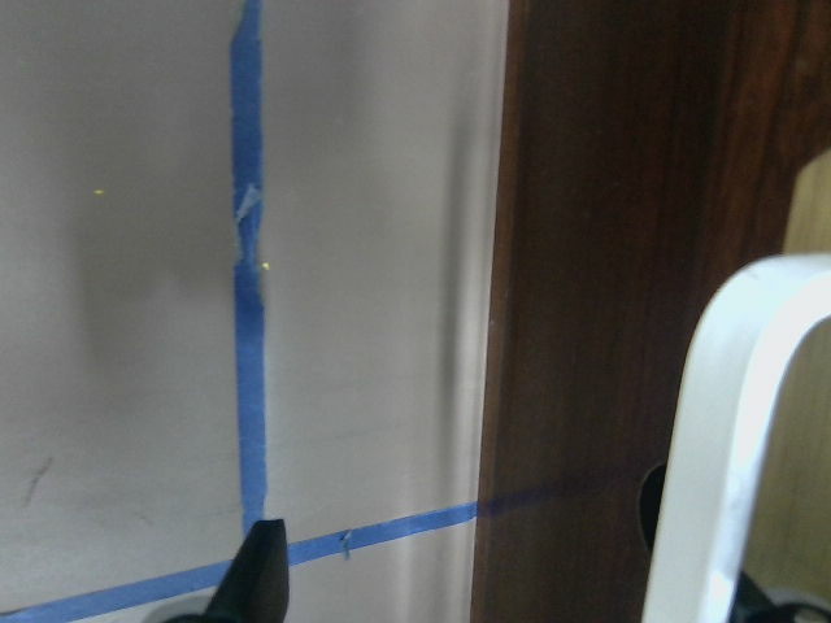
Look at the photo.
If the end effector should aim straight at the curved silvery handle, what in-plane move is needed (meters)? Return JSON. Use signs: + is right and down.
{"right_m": 0.056, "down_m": -0.059}
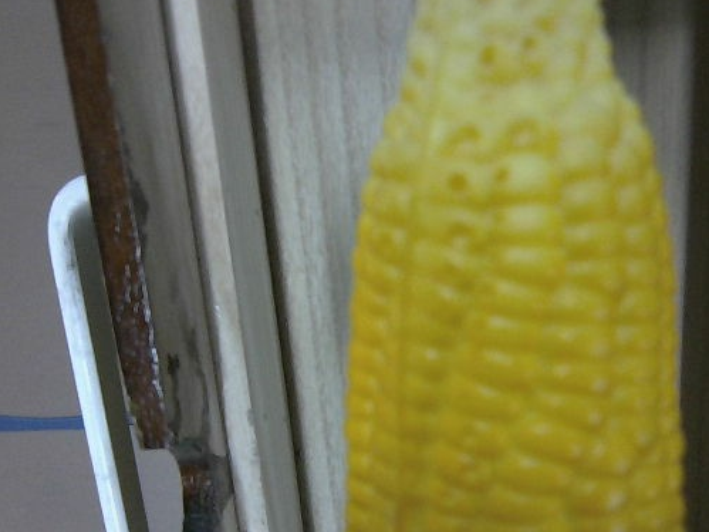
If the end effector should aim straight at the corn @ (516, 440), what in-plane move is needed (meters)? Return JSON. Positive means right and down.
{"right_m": 0.001, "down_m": -0.041}
